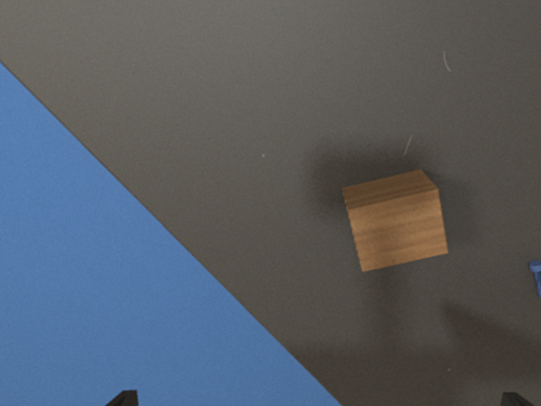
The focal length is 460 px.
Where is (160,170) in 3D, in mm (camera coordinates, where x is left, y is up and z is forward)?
(63, 19, 271)

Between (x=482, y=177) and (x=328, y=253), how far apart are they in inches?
3.94

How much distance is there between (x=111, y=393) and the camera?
117.5cm

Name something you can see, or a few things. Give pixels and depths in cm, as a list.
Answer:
- block (396, 220): 23.3 cm
- bolt (537, 270): 26.9 cm

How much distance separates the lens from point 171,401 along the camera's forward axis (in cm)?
117.3

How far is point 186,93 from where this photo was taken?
255mm

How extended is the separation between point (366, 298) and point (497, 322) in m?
0.087

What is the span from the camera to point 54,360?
1.149 metres

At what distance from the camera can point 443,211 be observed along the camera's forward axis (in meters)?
0.268

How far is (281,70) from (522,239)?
0.574 ft

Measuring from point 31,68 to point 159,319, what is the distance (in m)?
0.913

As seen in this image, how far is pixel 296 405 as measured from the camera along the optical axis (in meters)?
1.156

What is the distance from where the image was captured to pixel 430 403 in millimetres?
316

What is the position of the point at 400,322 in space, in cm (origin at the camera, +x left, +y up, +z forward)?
(-8.5, -7.7, 29.5)

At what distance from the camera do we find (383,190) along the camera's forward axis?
0.801 ft
